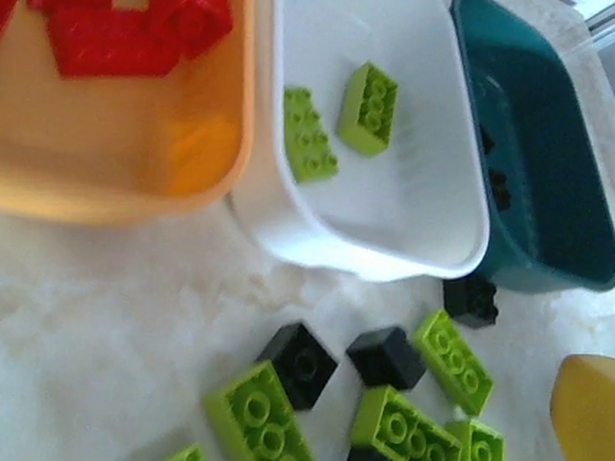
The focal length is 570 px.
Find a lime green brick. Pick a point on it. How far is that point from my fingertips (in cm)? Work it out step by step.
Where the fingertips would meet: at (269, 381), depth ~ 9.4 cm
Lime green brick: at (250, 411), depth ~ 27.0 cm
Forward = object depth - fingertip depth = 27.0 - 9.4 = 17.6 cm
Right of the fingertips ~ -0.8 cm
Down from the fingertips ~ 7.9 cm
Distance = sqrt(forward**2 + right**2 + down**2) = sqrt(17.6**2 + (-0.8)**2 + 7.9**2) = 19.3 cm
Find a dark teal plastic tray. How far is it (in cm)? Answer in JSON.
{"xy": [552, 237], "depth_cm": 47.9}
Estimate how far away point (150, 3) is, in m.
0.307
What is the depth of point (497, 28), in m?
0.506
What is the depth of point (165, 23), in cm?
29.8
